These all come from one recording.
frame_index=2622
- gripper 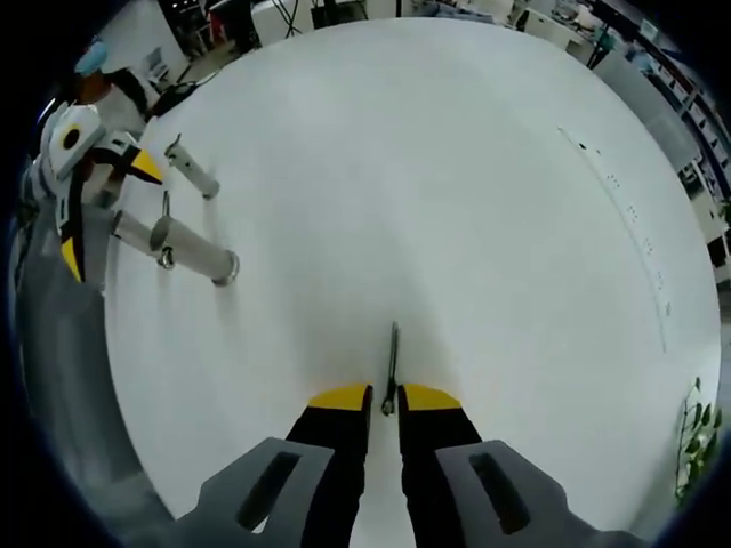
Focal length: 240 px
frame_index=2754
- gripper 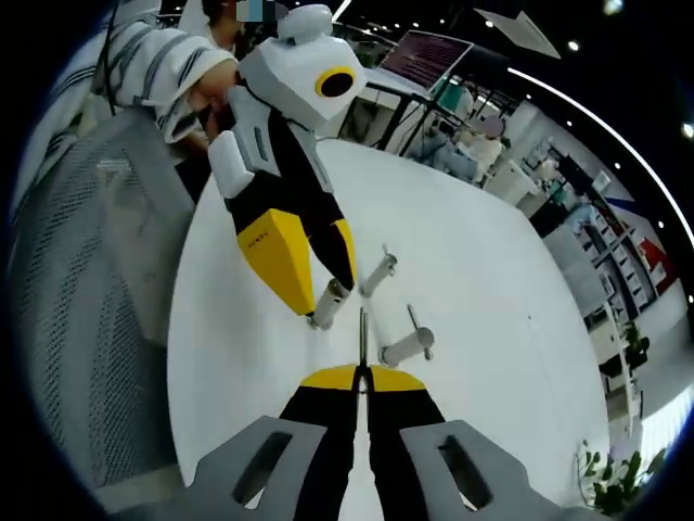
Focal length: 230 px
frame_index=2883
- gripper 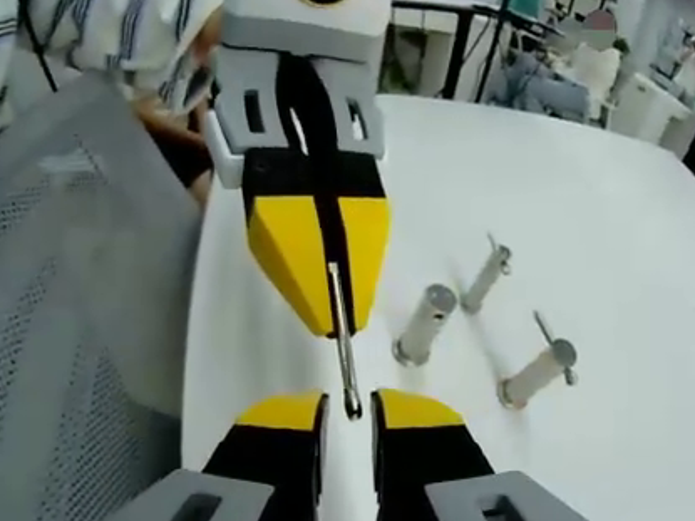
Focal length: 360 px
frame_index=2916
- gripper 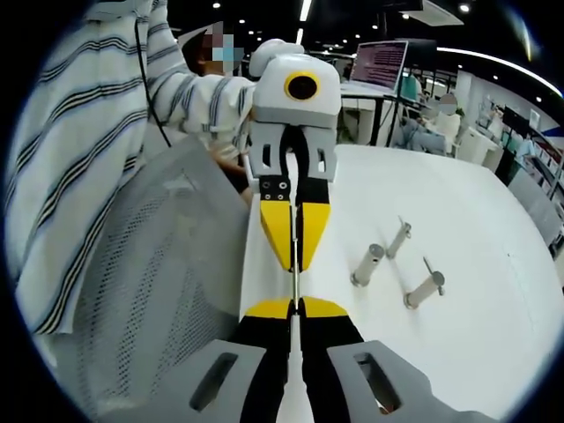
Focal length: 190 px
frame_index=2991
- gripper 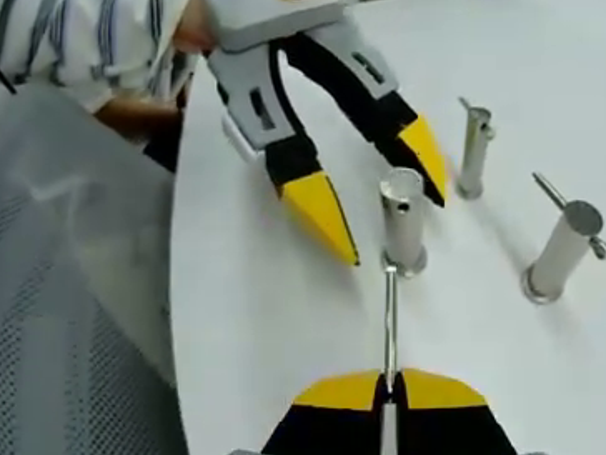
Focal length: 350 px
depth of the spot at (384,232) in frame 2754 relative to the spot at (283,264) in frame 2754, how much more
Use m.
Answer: 0.252 m.
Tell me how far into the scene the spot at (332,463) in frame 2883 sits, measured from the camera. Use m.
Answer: 0.181 m.
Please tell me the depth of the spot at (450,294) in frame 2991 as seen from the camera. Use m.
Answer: 0.176 m.
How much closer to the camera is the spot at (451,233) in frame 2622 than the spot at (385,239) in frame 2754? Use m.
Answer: 0.188 m.
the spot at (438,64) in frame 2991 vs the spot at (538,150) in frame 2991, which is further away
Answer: The spot at (438,64) in frame 2991.
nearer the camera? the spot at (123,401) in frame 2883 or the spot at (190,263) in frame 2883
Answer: The spot at (123,401) in frame 2883.
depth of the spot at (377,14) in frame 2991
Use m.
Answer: 0.422 m.
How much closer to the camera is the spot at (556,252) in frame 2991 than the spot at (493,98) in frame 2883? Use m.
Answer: 1.789 m.
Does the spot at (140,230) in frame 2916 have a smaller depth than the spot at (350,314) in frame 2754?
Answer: Yep.
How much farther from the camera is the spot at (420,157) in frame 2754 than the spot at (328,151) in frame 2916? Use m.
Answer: 1.807 m.
